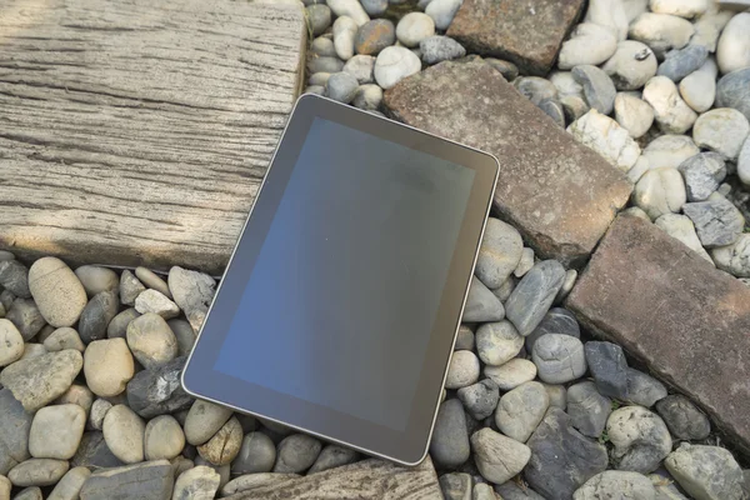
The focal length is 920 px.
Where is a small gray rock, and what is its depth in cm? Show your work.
Location: (450, 435)
Endpoints: (449, 468), (451, 399)
Size in pixels = sqrt((451 - 449)^2 + (468 - 399)^2) = 69 px
Physical size ≈ 5.0 cm
Depth = focal length * physical size / size in pixels = 920 * 5.0 / 69 = 66.7 cm
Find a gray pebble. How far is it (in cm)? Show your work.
Location: (596, 88)
Endpoints: (580, 66), (611, 111)
Size in pixels = sqrt((611 - 580)^2 + (111 - 66)^2) = 55 px
Physical size ≈ 4.9 cm
Depth = focal length * physical size / size in pixels = 920 * 4.9 / 55 = 82.0 cm
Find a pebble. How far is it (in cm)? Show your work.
Location: (534, 295)
Endpoints: (515, 326), (555, 260)
Size in pixels = sqrt((555 - 515)^2 + (326 - 260)^2) = 77 px
Physical size ≈ 6.0 cm
Depth = focal length * physical size / size in pixels = 920 * 6.0 / 77 = 71.7 cm
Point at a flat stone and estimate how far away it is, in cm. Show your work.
Location: (523, 169)
Endpoints: (423, 71), (603, 231)
Size in pixels = sqrt((603 - 423)^2 + (231 - 71)^2) = 241 px
Physical size ≈ 20.1 cm
Depth = focal length * physical size / size in pixels = 920 * 20.1 / 241 = 76.7 cm
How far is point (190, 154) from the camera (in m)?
0.748
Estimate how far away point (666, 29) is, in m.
0.852
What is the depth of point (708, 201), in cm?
77.8
